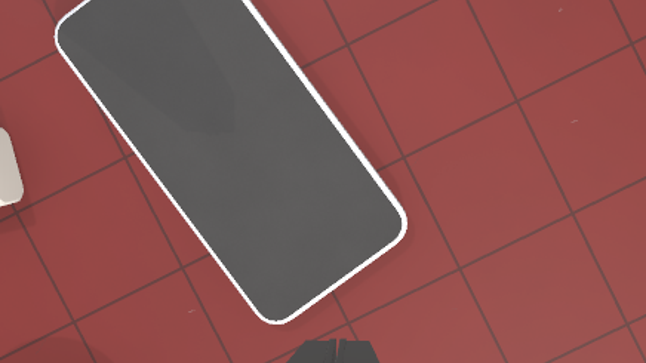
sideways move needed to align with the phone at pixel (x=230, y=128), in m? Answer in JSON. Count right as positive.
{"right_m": -0.048}
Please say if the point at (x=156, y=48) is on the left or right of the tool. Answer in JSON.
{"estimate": "left"}
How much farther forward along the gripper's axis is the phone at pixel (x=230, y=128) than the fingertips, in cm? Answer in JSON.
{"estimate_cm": 8.3}
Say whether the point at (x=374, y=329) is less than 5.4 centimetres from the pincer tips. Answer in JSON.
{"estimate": false}
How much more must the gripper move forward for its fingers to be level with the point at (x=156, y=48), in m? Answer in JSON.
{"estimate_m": 0.083}
